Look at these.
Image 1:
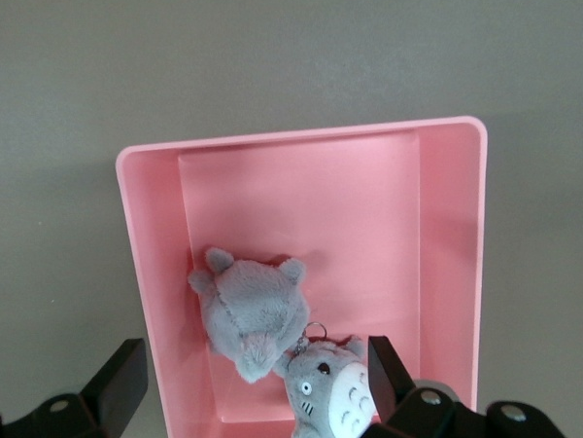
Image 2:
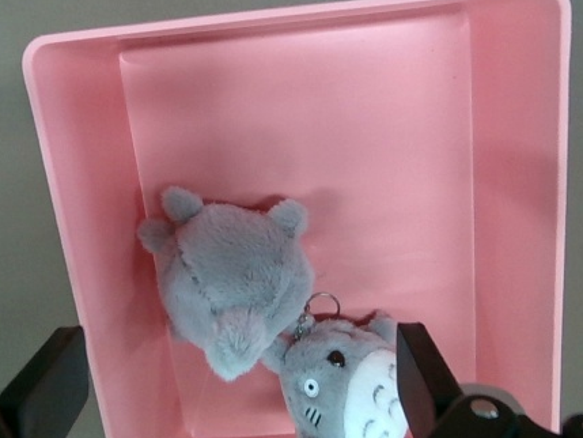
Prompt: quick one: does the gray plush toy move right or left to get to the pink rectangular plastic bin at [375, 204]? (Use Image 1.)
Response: Right

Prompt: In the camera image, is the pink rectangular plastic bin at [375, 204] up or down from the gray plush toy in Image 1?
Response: Up

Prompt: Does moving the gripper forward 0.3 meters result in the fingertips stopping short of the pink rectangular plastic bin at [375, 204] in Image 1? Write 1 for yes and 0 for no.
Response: 0

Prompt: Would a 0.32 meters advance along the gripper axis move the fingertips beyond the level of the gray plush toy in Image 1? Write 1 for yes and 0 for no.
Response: 1

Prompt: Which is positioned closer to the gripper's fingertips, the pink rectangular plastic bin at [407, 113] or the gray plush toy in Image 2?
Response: The gray plush toy

